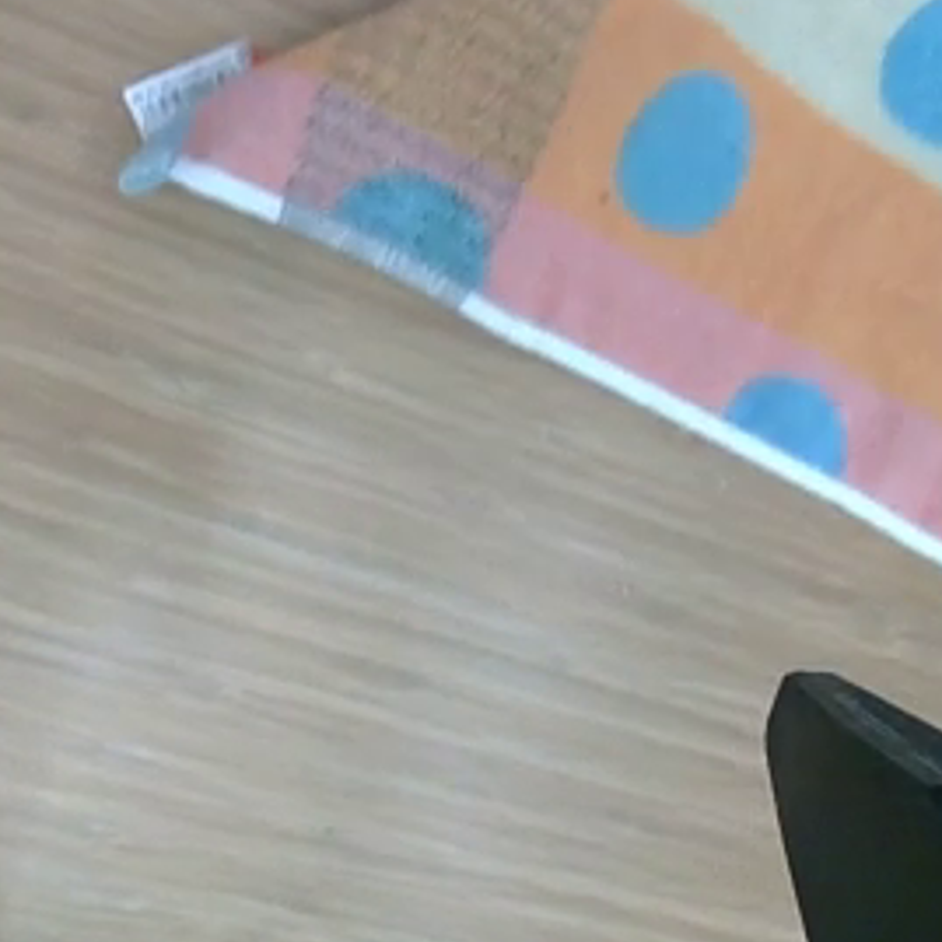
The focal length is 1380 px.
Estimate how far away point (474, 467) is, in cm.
37.8
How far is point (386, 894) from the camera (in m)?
0.388
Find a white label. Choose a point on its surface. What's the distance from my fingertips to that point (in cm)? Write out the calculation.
Where the fingertips would meet: pixel (371, 694), depth ≈ 14.9 cm
White label: pixel (176, 89), depth ≈ 34.1 cm
Ahead = object depth - fingertip depth = 34.1 - 14.9 = 19.2 cm
Right of the fingertips ≈ -5.3 cm
Down from the fingertips ≈ -12.7 cm
Total distance = √(ahead² + right² + down²) = √(19.2² + (-5.3)² + (-12.7)²) = 23.6 cm
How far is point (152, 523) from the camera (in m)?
0.355
